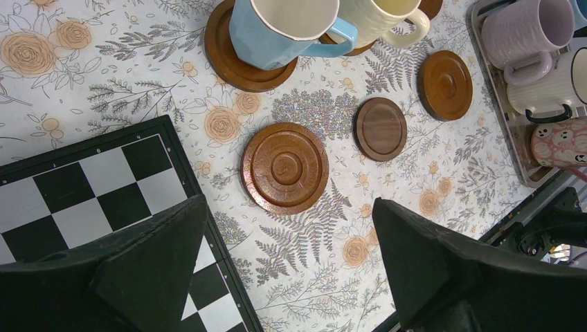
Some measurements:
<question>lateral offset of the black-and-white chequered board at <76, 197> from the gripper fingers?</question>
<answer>8 inches left</answer>
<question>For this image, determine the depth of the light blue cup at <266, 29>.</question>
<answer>roughly 9 inches</answer>
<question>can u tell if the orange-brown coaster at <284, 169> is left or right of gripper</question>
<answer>left</answer>
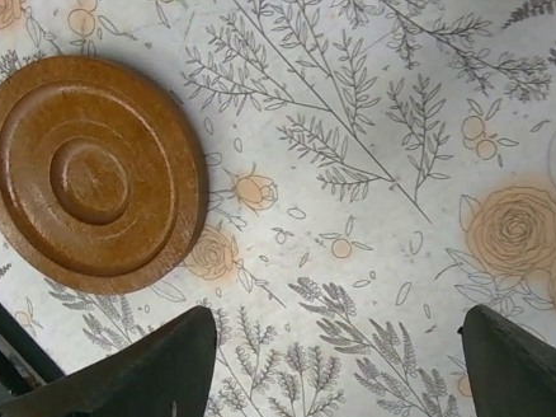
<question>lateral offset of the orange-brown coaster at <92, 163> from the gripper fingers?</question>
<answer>4 inches left</answer>
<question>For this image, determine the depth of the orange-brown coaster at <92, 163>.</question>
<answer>roughly 10 inches</answer>
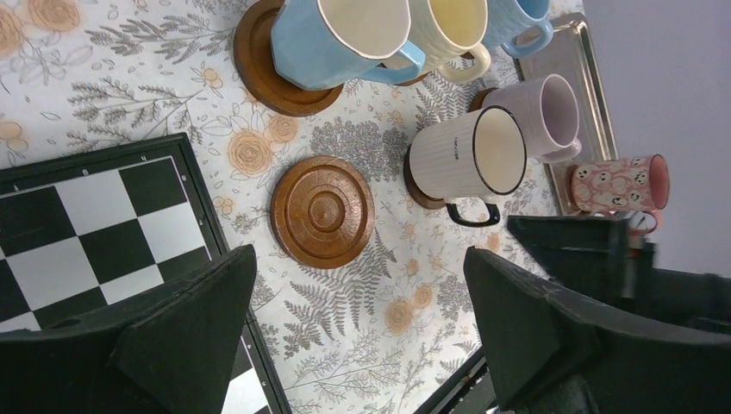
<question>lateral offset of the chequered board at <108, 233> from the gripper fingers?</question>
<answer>7 inches left</answer>
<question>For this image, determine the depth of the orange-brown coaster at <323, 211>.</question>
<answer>roughly 14 inches</answer>
